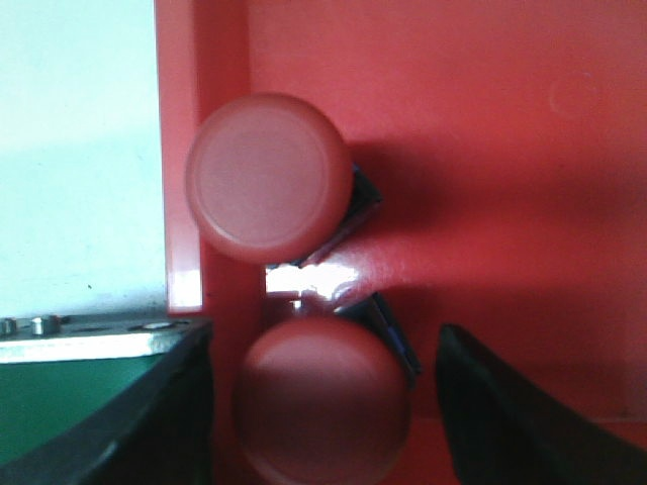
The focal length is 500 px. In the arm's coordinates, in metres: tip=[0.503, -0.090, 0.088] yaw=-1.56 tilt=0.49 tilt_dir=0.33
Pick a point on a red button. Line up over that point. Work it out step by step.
Red button: pixel (270, 167)
Where the gripper would land: (333, 367)
Error right in the image ≈ -0.011 m
Error up in the image ≈ 0.045 m
Image right, in the arm's axes = (cos(yaw), sin(yaw)) = (cos(-1.56), sin(-1.56)) = (0.011, -1.000)
Image up, in the arm's axes = (-sin(yaw), cos(yaw)) = (1.000, 0.011)
Move = error right * image right + error up * image up = -0.011 * (0.011, -1.000) + 0.045 * (1.000, 0.011) = (0.045, 0.011) m
New position = tip + move = (0.503, -0.090) + (0.045, 0.011) = (0.548, -0.079) m
Distance to move = sqrt(0.045^2 + 0.011^2) = 0.046 m
Lined up before moving (within 0.02 m)? 0.046 >= 0.02, so no
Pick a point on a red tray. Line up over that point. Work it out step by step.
Red tray: pixel (492, 116)
Where the gripper would land: (333, 367)
Error right in the image ≈ 0.049 m
Error up in the image ≈ 0.076 m
Image right, in the arm's axes = (cos(yaw), sin(yaw)) = (cos(-1.56), sin(-1.56)) = (0.011, -1.000)
Image up, in the arm's axes = (-sin(yaw), cos(yaw)) = (1.000, 0.011)
Move = error right * image right + error up * image up = 0.049 * (0.011, -1.000) + 0.076 * (1.000, 0.011) = (0.077, -0.048) m
New position = tip + move = (0.503, -0.090) + (0.077, -0.048) = (0.580, -0.138) m
Distance to move = sqrt(0.077^2 + (-0.048)^2) = 0.091 m
Lined up before moving (within 0.02 m)? 0.091 >= 0.02, so no
